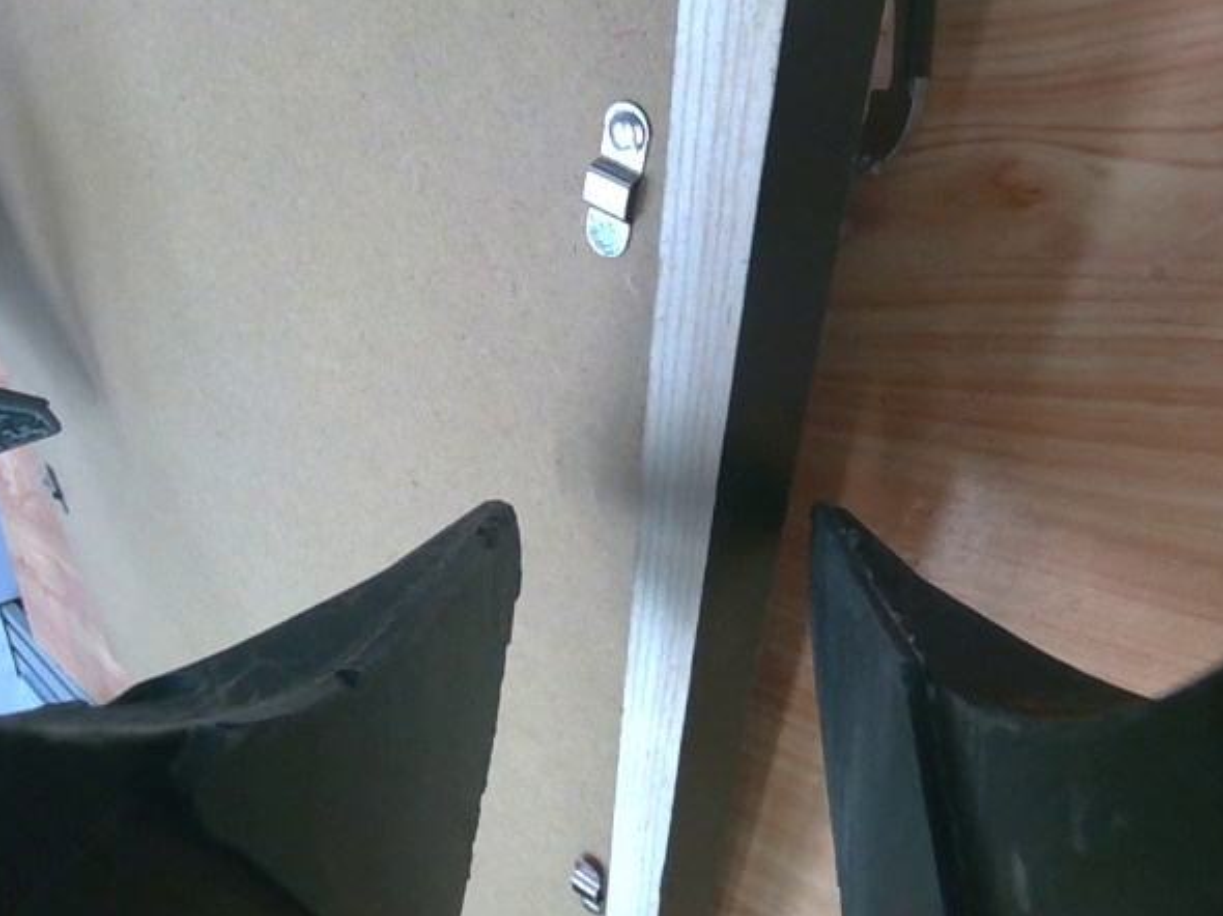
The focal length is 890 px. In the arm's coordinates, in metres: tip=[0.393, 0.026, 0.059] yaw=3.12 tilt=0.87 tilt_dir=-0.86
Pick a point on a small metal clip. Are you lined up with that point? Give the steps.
Small metal clip: at (614, 173)
Going straight down, the gripper lands at: (651, 525)
Error right in the image ≈ -0.005 m
Error up in the image ≈ 0.057 m
Image right, in the arm's axes = (cos(yaw), sin(yaw)) = (cos(3.12), sin(3.12)) = (-1.000, 0.022)
Image up, in the arm's axes = (-sin(yaw), cos(yaw)) = (-0.022, -1.000)
Move = error right × image right + error up × image up = -0.005 × (-1.000, 0.022) + 0.057 × (-0.022, -1.000) = (0.004, -0.057) m
Target = tip + move = (0.393, 0.026) + (0.004, -0.057) = (0.397, -0.031) m
Distance to move = √(0.004² + (-0.057)²) = 0.057 m
Lined up (within 0.02 m)? 0.057 ≥ 0.02, so no
